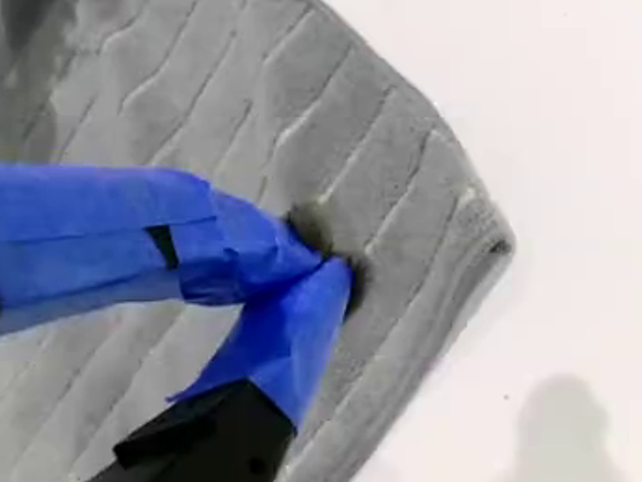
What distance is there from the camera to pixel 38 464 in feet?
1.211

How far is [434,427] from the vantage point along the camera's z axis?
25.4 centimetres

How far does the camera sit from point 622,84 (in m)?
0.219

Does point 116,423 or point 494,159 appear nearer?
point 494,159

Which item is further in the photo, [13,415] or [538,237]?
[13,415]

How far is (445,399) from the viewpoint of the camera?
25.1 centimetres

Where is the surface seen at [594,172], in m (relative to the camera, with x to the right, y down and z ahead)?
(0.075, -0.019, 0.224)

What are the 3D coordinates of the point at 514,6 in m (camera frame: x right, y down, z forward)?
(0.056, -0.068, 0.238)

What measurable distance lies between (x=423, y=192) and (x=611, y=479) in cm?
9.6

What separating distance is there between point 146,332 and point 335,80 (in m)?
0.124

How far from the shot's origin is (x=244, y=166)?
11.80 inches

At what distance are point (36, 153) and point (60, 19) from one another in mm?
58

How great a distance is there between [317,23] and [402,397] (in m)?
0.126

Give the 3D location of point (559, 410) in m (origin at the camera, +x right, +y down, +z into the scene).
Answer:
(0.065, 0.047, 0.230)

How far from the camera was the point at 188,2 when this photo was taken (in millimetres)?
317

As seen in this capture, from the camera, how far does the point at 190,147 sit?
31.6cm

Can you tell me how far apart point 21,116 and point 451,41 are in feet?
0.710

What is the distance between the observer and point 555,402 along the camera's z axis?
0.757 feet

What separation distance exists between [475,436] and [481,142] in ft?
0.281

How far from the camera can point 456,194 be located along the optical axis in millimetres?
249

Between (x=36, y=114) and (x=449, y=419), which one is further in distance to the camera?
(x=36, y=114)
